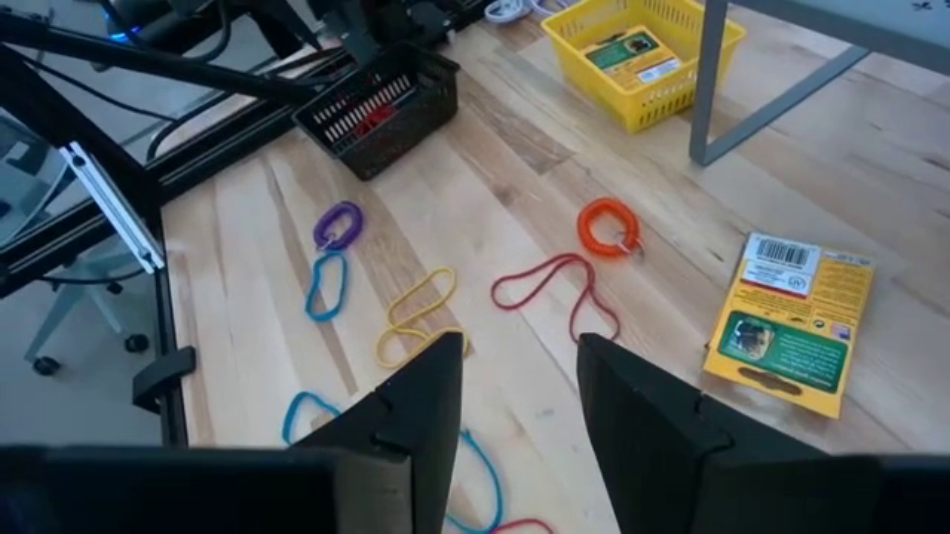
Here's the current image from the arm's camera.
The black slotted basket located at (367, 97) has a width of 16 centimeters.
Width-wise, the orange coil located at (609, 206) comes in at 5 centimeters.
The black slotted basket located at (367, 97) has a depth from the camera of 55 centimeters.
